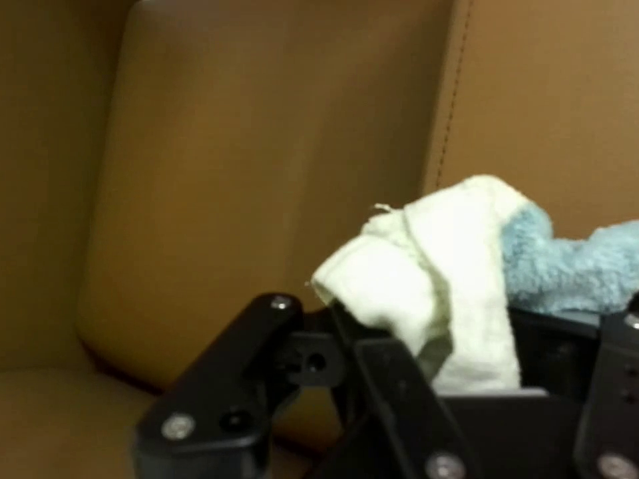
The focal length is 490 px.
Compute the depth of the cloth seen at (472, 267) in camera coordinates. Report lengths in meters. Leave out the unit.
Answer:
0.12
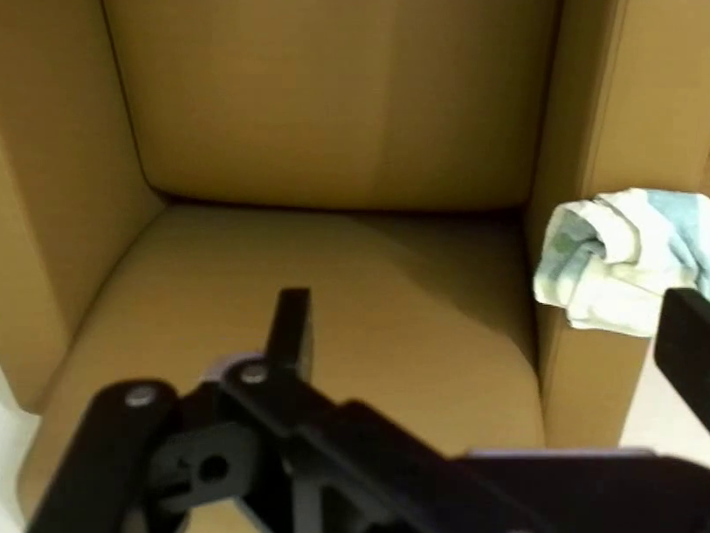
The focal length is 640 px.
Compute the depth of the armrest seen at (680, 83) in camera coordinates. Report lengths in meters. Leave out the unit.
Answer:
0.50
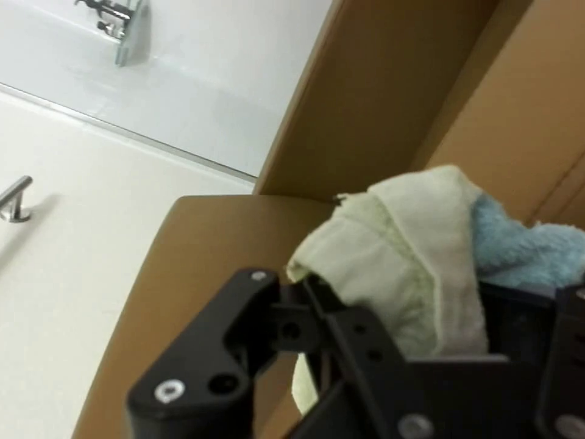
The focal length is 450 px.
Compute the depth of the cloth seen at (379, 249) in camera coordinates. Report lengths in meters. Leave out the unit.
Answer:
0.13
